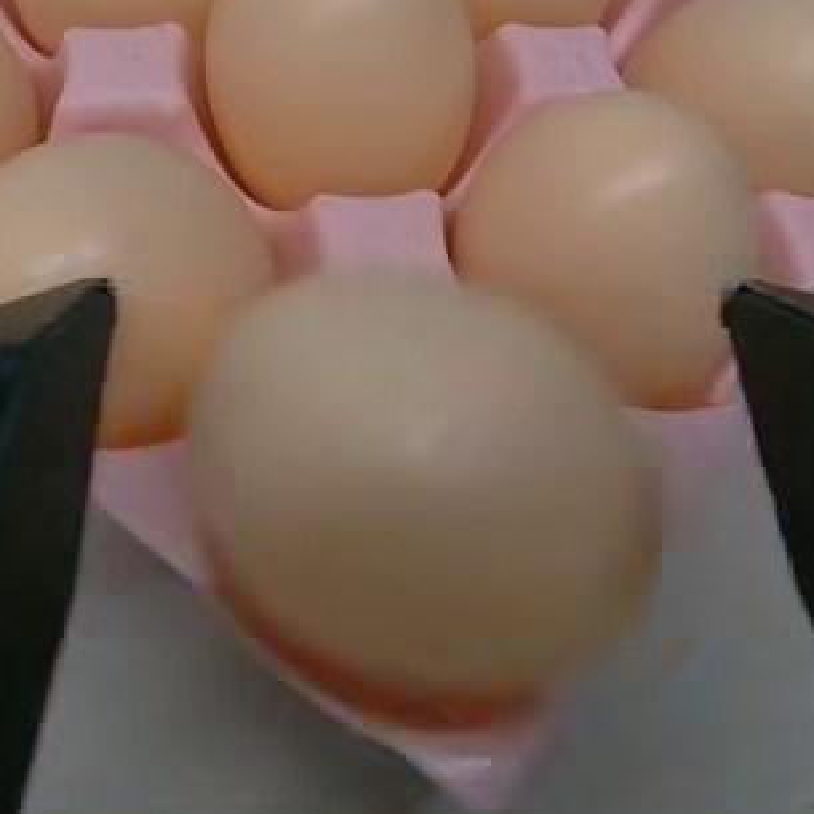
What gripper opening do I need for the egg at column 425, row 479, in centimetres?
The egg at column 425, row 479: about 4.9 centimetres.
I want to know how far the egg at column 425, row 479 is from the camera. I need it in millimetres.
95 millimetres from the camera.
